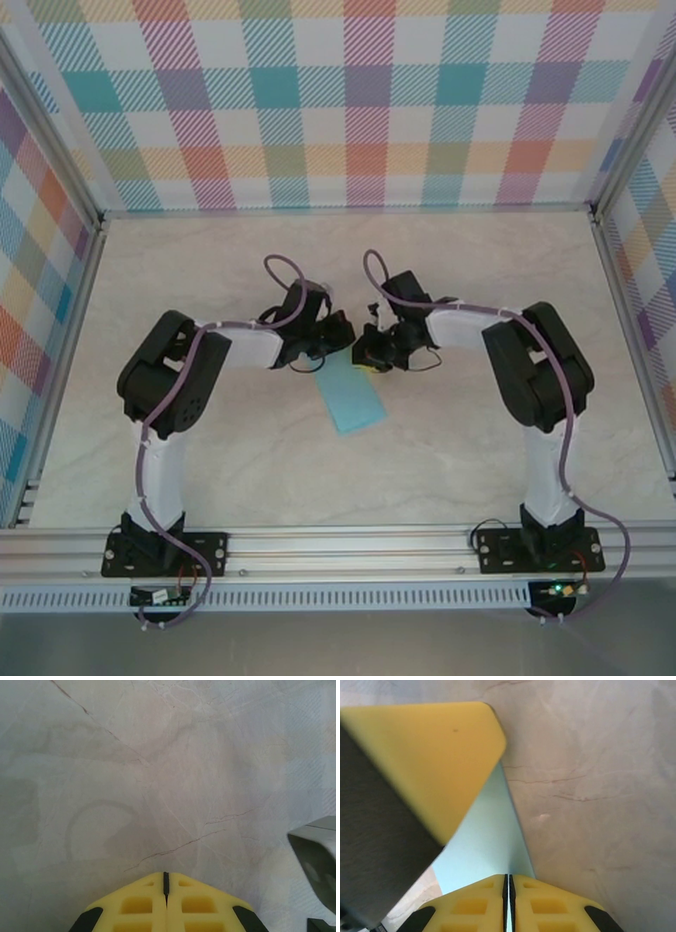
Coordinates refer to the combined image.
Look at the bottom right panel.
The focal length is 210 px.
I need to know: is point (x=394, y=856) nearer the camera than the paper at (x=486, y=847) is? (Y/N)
Y
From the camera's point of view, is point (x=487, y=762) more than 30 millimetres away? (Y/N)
Y
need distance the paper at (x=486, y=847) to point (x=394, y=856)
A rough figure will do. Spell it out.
Fifty-three millimetres
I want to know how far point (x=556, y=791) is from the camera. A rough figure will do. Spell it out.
Sixty-six millimetres
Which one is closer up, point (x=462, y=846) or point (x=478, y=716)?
Point (x=478, y=716)
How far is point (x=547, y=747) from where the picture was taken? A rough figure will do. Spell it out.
Sixty-three millimetres
